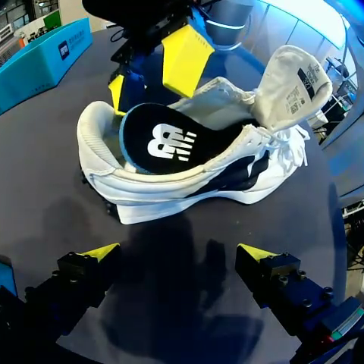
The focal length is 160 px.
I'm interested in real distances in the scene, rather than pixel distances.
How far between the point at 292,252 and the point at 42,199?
368mm

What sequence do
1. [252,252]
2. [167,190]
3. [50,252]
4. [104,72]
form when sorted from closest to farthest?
[252,252] < [167,190] < [50,252] < [104,72]

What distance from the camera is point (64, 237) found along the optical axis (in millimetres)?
150

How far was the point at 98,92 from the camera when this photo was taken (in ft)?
0.818

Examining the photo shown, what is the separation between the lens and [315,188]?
227mm

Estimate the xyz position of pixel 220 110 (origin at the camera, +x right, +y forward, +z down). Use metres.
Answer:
(0.036, 0.138, -0.068)

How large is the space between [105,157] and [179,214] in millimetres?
117

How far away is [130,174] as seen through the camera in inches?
3.92

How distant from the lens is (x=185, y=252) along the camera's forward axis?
0.544 feet

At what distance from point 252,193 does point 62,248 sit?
0.242m

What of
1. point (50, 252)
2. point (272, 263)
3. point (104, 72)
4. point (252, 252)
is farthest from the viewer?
point (104, 72)

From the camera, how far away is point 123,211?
0.506 ft

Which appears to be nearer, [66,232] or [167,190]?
[167,190]

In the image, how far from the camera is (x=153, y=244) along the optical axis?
6.50 inches

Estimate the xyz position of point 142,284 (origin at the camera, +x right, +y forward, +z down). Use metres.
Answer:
(-0.043, 0.146, 0.112)

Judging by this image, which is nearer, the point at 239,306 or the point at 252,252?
the point at 252,252

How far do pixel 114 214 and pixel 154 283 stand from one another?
0.091 metres

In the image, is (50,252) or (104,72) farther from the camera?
(104,72)

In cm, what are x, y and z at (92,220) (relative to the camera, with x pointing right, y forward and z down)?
(-10.5, 16.5, 4.5)

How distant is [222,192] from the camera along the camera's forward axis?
167 mm

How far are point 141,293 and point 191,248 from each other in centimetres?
7.8

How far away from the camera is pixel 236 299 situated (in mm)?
148

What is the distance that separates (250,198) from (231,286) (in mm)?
110
